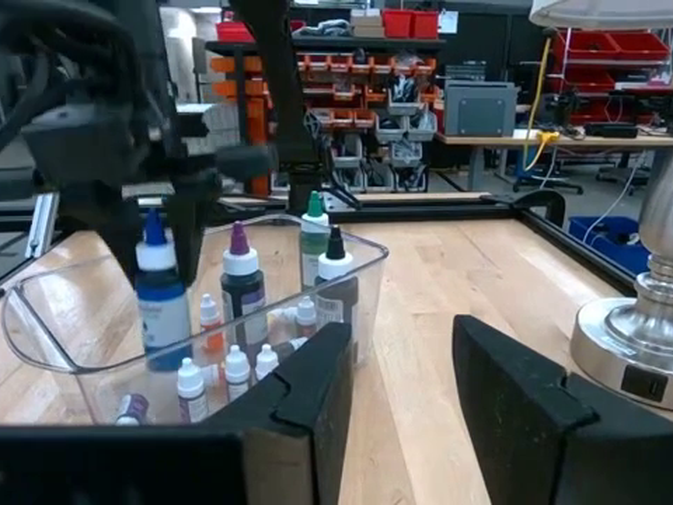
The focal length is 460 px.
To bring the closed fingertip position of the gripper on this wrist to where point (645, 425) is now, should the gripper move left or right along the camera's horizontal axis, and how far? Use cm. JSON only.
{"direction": "right", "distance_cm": 2.4}

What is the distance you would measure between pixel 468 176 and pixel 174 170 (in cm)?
238.5

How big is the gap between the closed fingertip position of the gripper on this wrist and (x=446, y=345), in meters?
0.324

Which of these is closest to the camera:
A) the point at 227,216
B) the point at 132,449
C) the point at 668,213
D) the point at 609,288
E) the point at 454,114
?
the point at 132,449

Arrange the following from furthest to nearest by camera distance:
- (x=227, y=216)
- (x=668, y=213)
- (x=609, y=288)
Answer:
(x=227, y=216), (x=609, y=288), (x=668, y=213)

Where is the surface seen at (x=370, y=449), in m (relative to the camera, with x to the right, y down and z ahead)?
(0.023, 0.131, 0.300)

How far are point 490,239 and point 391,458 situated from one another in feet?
1.475

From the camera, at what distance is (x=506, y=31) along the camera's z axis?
330.2 cm

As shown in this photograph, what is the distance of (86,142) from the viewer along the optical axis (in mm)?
244

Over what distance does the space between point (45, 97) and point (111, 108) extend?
49 mm

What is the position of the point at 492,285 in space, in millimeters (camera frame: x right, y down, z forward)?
(185, 39, 528)

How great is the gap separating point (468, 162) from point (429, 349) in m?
2.313

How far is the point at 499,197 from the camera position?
0.799 metres

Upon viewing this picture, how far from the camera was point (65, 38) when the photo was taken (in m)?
0.254

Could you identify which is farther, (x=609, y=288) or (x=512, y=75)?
(x=512, y=75)

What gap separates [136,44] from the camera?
0.900 feet

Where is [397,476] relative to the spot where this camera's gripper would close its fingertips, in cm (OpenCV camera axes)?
(2.2, 12.0, 17.1)

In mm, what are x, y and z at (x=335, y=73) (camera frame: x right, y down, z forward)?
(0, -806, 2053)

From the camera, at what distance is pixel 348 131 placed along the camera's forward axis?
214.4cm

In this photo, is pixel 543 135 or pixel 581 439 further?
pixel 543 135

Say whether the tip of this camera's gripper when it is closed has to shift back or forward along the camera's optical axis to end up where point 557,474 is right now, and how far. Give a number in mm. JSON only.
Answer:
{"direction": "back", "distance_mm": 48}

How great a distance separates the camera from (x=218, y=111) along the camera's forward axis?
2311mm

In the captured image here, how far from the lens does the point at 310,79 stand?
210.7 cm

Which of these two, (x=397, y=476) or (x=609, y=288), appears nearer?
(x=397, y=476)

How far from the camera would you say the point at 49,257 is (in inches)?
24.12

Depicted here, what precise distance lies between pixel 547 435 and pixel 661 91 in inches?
155.67

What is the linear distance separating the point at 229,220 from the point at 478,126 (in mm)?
1778
